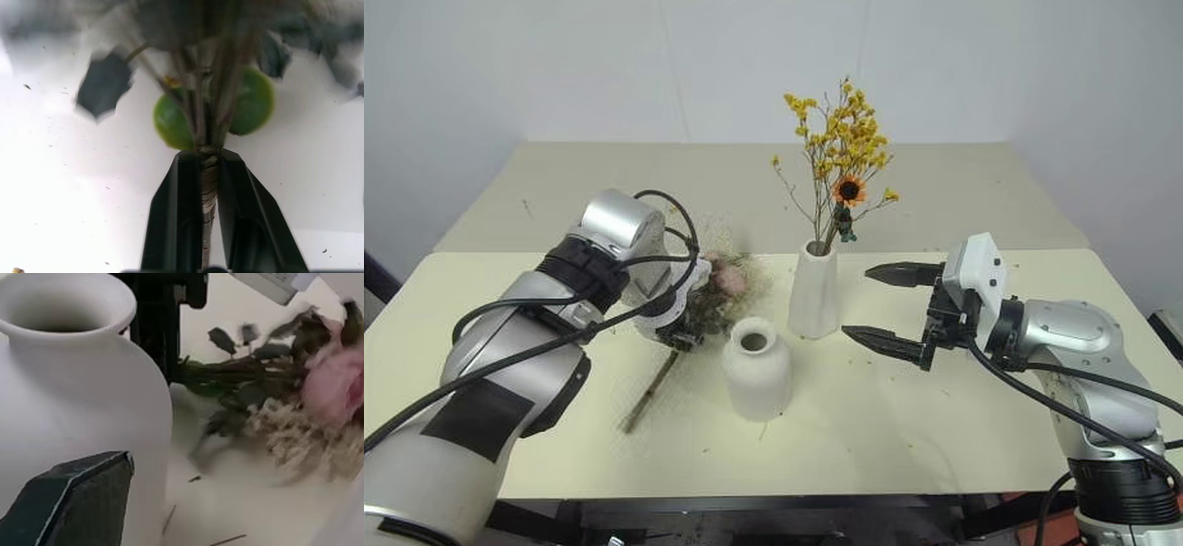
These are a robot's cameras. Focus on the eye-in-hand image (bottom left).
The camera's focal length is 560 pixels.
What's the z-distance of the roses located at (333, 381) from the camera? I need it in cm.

32.6

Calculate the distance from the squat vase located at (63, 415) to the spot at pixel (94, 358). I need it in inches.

0.8

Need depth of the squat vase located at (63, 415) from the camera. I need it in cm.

18.2

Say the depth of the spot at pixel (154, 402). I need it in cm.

20.4

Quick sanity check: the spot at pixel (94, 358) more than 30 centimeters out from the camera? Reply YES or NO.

NO

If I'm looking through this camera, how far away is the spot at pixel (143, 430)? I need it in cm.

19.7

